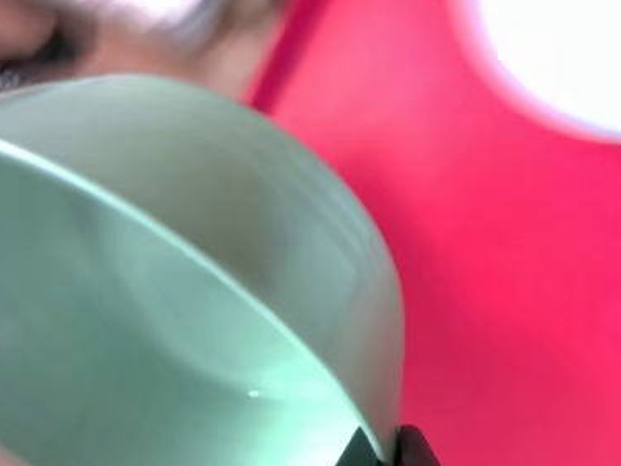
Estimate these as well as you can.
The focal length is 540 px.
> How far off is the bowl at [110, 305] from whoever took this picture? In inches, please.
6.0
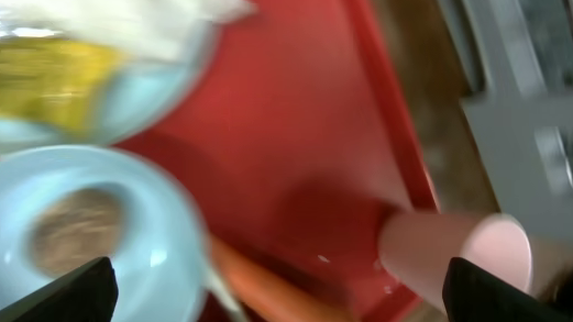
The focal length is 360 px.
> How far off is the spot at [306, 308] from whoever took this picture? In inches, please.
9.4
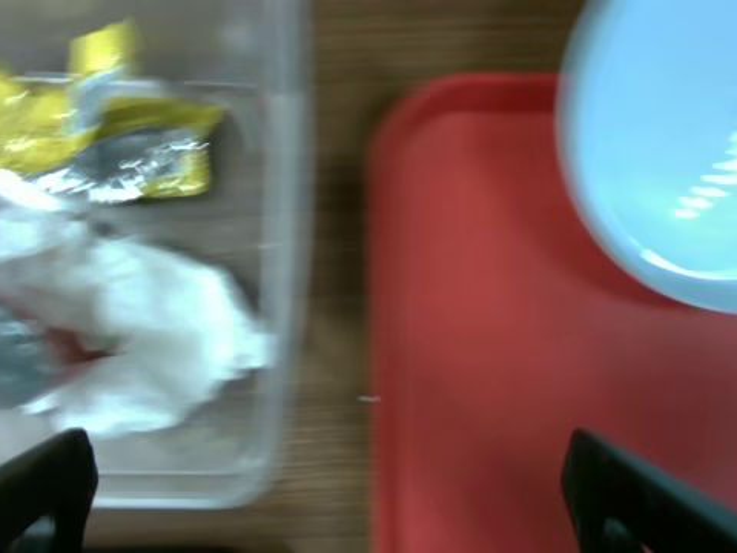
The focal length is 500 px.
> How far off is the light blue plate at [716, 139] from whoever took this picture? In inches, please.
9.9
